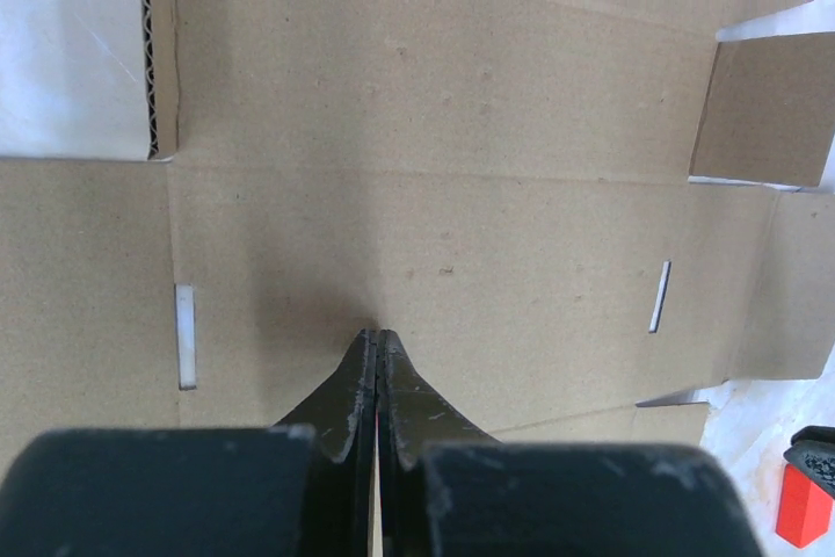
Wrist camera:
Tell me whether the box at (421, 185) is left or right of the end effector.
Relative to the gripper, the box at (421, 185) is on the right.
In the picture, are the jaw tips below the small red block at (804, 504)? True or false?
False.
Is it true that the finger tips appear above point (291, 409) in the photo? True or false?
True.
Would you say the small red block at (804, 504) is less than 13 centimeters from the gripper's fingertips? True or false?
False
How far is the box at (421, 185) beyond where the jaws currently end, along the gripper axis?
Ignoring sideways offset, the box at (421, 185) is ahead of the fingertips along the gripper's axis by 3.4 centimeters.
